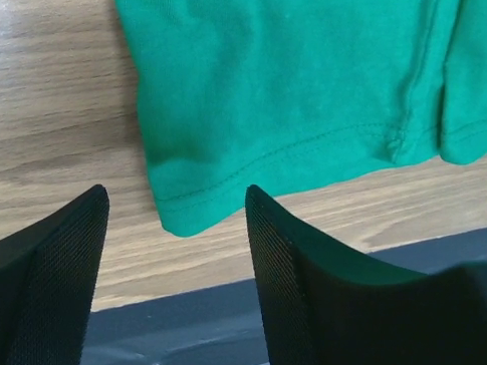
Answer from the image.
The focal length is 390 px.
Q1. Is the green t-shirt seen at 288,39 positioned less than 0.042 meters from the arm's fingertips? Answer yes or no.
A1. No

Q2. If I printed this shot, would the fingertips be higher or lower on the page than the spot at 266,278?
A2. Higher

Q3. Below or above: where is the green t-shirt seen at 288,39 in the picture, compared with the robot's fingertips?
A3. Above

